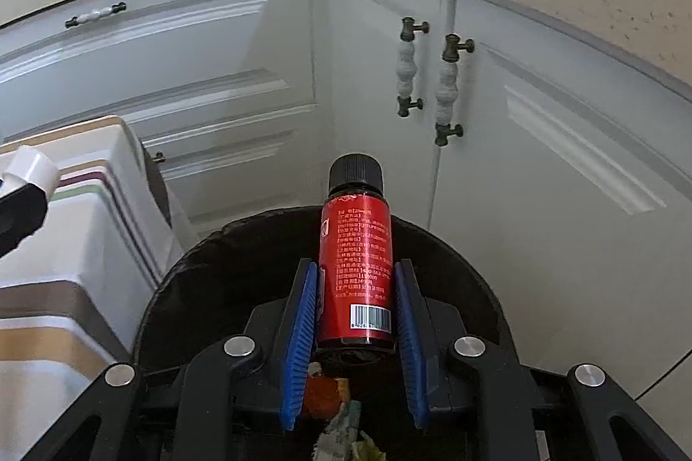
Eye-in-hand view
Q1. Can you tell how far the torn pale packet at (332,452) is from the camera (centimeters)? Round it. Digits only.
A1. 31

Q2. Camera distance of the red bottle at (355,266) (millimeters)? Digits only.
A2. 113

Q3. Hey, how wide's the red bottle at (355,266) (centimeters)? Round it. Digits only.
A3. 2

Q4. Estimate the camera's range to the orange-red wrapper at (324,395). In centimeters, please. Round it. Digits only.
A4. 34

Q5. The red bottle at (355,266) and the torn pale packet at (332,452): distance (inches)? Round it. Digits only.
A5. 12

